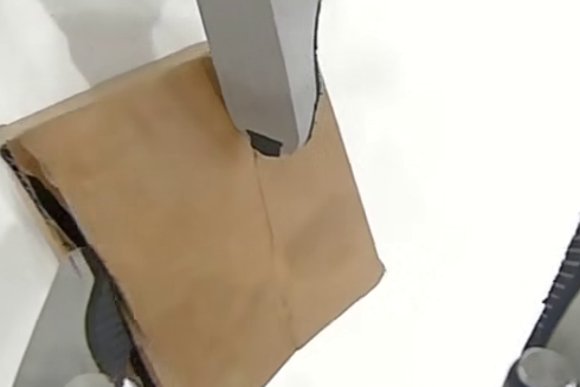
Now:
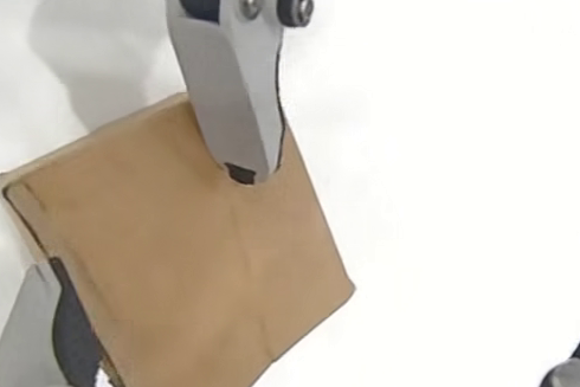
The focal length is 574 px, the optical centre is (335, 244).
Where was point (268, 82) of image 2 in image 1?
[305, 36]
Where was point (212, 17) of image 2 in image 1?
out of view
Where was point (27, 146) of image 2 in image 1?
[25, 98]
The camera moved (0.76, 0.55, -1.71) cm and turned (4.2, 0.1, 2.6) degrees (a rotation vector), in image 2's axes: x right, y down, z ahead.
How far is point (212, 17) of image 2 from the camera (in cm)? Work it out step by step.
Match in image 1: out of view, so can't triangulate
Estimated depth ≈ 12.3 cm
